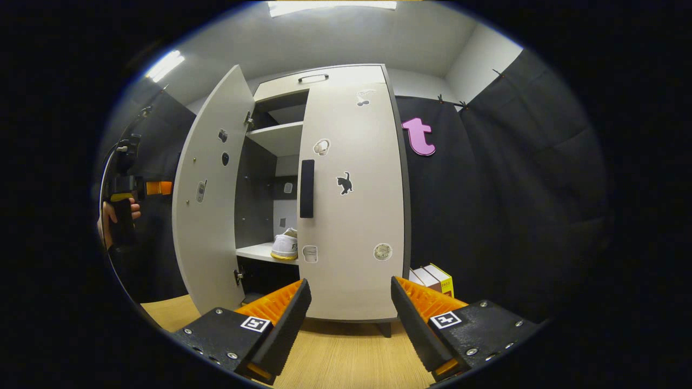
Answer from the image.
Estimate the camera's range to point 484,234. 27.3 inches
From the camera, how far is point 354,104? 16.9 inches
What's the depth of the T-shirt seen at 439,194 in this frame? I can't find the T-shirt in this picture.
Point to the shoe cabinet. 319,83
